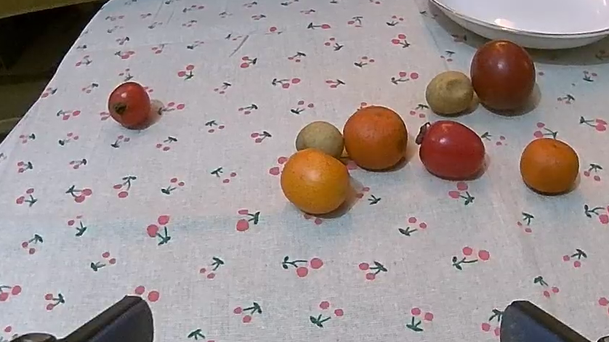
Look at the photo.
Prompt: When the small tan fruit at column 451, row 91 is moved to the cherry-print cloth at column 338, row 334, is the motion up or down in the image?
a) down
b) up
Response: a) down

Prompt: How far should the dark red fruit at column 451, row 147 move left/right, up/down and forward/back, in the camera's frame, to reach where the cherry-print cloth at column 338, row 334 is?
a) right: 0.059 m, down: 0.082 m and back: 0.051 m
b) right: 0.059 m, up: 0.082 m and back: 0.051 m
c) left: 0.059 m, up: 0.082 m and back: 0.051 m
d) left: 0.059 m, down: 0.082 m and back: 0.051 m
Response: d) left: 0.059 m, down: 0.082 m and back: 0.051 m

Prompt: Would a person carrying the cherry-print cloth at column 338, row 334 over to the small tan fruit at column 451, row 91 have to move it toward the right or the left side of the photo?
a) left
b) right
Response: b) right

